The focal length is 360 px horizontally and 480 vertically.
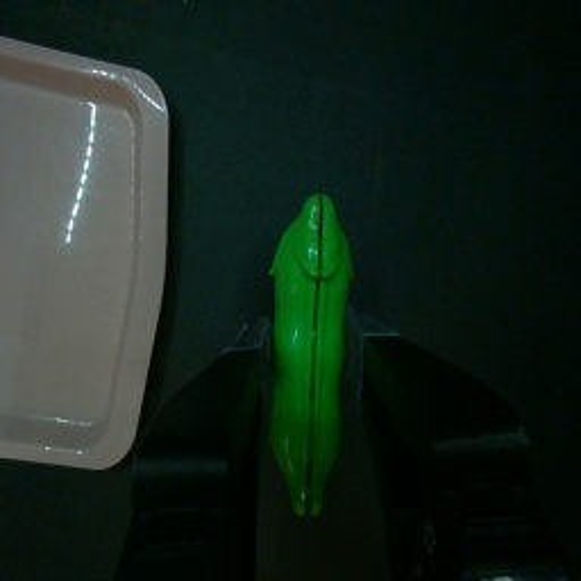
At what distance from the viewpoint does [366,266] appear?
0.189 m

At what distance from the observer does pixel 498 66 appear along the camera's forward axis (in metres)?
0.194

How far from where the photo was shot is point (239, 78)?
0.186 m

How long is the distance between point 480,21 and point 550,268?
0.358 ft

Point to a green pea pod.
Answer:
[309, 341]

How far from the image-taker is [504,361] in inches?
7.60

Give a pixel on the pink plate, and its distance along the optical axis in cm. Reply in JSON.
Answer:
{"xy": [69, 228], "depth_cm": 17.5}

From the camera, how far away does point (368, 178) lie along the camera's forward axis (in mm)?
189

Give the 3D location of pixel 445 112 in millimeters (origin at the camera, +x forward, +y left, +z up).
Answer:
(192, -83, 72)

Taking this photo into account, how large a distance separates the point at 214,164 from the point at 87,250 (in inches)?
2.78

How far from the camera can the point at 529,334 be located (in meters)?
0.193

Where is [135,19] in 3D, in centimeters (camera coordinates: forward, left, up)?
(18.3, 8.2, 10.5)

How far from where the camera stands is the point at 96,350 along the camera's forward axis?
17.6 cm

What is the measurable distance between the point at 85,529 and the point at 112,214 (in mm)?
122

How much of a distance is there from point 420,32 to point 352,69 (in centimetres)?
4.1

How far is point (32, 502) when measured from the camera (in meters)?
0.180
